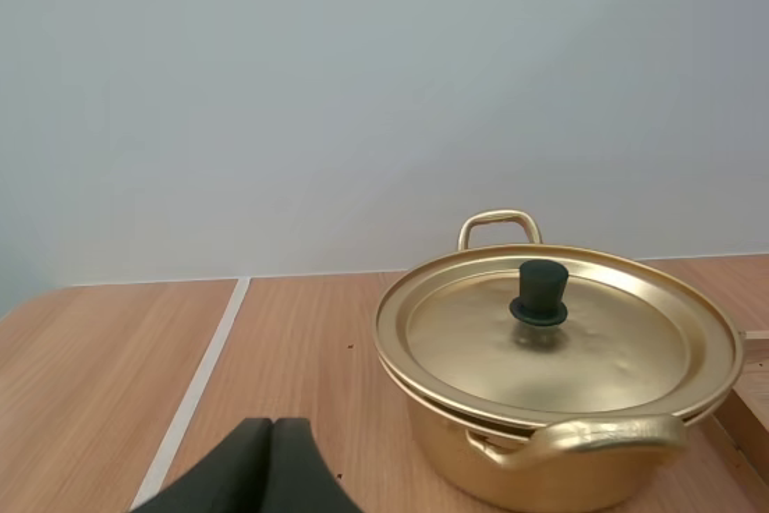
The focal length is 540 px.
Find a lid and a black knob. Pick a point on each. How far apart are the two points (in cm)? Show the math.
Lid: pixel (544, 342), depth ~ 25.3 cm
Black knob: pixel (538, 305), depth ~ 26.3 cm
Difference across the image ~ 1.7 cm
Depth difference = 26.3 - 25.3 = 1.0 cm
Total distance = sqrt(difference across the image**2 + depth difference**2) = sqrt(1.7**2 + 1.0**2) = 2.0 cm
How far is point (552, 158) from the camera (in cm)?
43.2
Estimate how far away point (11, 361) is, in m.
0.424
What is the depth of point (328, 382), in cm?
36.5
